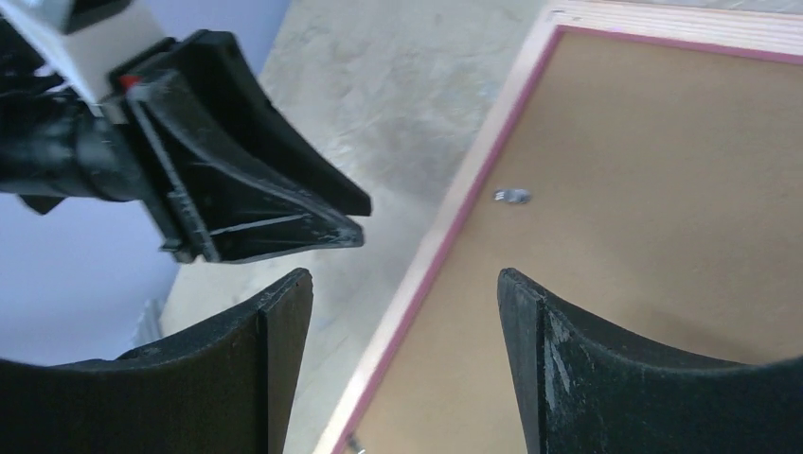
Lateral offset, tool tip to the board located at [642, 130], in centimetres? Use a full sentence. The horizontal offset in the image from the tool tip to the board located at [642, 130] is 11.4 cm to the right.
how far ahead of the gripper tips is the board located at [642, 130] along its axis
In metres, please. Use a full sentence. The fingertips would draw even with the board located at [642, 130] after a forward move of 0.081 m.
